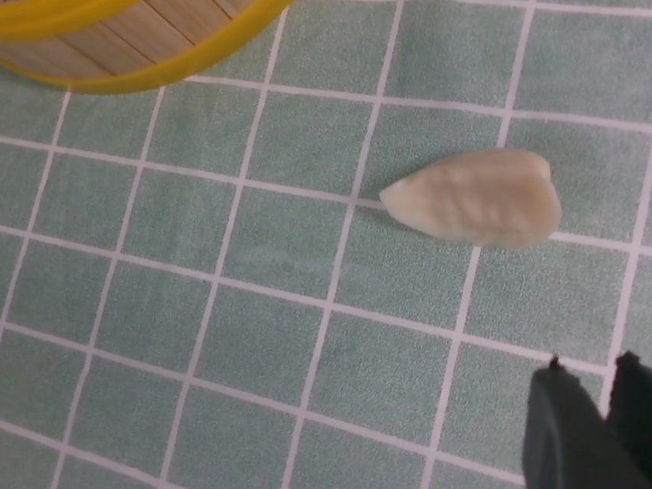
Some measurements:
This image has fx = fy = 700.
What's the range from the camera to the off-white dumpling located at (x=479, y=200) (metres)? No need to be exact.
Somewhere near 0.23 metres.
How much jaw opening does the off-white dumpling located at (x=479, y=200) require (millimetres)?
I'd say 32 millimetres.
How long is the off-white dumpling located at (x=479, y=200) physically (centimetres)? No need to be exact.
Probably 6 centimetres.
